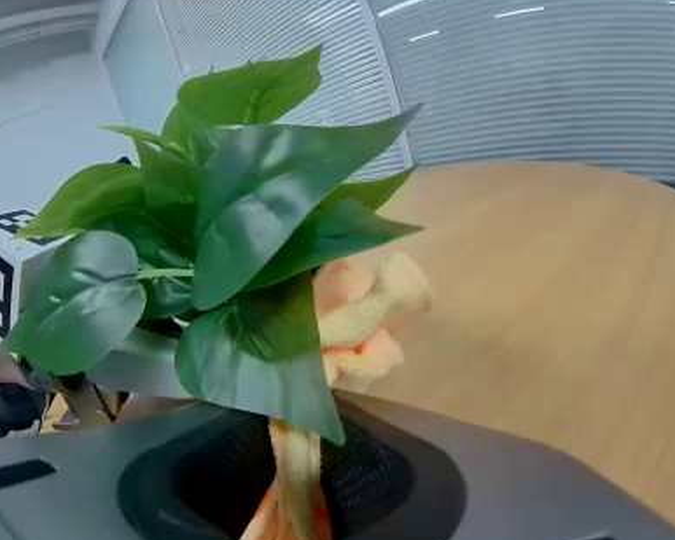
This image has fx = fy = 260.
closest to lens, pixel (196, 65) or pixel (207, 355) - Pixel (207, 355)
true distance pixel (207, 355) to pixel (142, 390) - 0.051 metres
which farther pixel (235, 27) or pixel (513, 409) - Pixel (235, 27)
